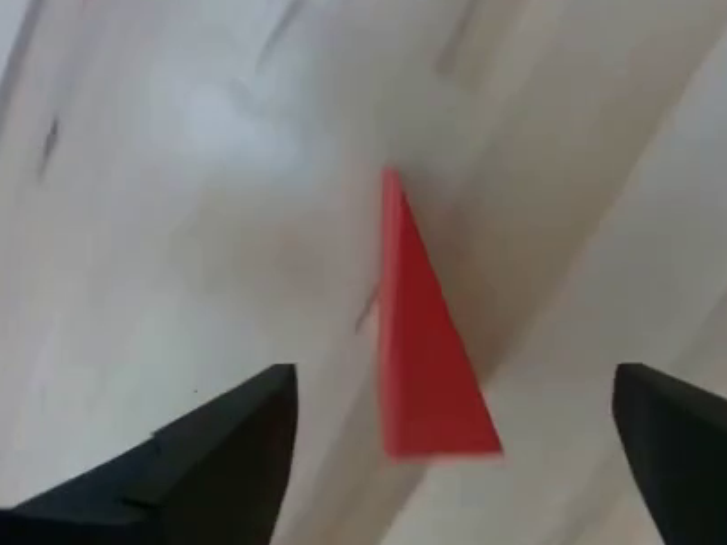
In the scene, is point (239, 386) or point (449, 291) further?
point (449, 291)

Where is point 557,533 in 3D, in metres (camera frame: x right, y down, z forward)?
(0.059, 0.079, 0.170)

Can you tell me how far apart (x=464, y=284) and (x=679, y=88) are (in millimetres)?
68

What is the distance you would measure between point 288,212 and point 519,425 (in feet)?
0.280

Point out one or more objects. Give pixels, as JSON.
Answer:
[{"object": "small red block", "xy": [426, 350]}]

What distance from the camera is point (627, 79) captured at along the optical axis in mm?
130

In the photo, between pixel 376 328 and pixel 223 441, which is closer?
pixel 223 441

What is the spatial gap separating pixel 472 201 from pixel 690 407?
0.071 m

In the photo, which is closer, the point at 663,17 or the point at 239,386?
the point at 239,386

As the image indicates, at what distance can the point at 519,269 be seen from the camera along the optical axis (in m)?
0.143

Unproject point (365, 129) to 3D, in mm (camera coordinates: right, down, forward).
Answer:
(1, -32, 131)

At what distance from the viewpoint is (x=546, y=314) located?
0.147 meters

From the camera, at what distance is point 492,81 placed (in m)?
0.129

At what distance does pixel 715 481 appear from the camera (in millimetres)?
72

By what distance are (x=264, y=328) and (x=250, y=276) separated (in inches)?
0.54

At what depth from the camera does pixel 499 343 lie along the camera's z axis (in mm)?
149

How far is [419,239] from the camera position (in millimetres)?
138

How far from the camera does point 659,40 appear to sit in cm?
12.7
